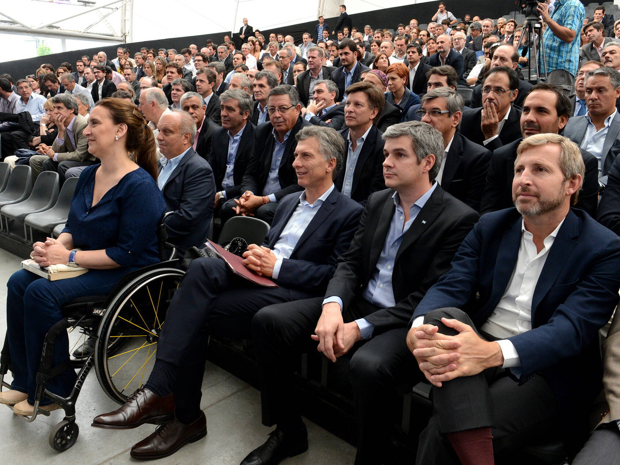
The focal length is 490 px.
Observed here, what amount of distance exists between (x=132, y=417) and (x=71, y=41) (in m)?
20.9

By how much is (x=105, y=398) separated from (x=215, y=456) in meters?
0.75

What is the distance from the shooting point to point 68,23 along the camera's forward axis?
18792 millimetres

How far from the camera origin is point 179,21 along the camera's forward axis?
1769cm

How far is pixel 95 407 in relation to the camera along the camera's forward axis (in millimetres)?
2334

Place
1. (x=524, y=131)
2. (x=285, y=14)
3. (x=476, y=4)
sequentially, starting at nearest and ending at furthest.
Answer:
(x=524, y=131)
(x=476, y=4)
(x=285, y=14)

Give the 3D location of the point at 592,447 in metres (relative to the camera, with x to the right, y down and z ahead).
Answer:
(0.74, 0.56, 1.29)

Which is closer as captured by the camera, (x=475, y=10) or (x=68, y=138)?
(x=68, y=138)

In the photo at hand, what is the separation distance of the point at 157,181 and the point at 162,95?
1.69 metres

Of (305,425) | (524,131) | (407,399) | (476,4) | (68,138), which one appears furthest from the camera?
(476,4)

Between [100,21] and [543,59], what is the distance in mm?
19337

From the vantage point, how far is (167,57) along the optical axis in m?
10.5

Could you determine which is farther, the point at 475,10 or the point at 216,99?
the point at 475,10

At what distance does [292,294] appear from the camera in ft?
7.11

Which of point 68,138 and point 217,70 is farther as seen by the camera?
point 217,70

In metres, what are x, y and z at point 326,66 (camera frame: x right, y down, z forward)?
(0.22, -2.29, 6.82)

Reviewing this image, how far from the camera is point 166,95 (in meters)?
6.93

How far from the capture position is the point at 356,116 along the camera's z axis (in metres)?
3.16

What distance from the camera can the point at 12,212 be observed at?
4188mm

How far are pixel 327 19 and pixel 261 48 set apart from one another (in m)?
4.79

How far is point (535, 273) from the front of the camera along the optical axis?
5.37ft

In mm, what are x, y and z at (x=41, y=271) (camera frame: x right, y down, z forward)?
(-1174, 172, 2173)

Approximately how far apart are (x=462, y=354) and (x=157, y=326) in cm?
150
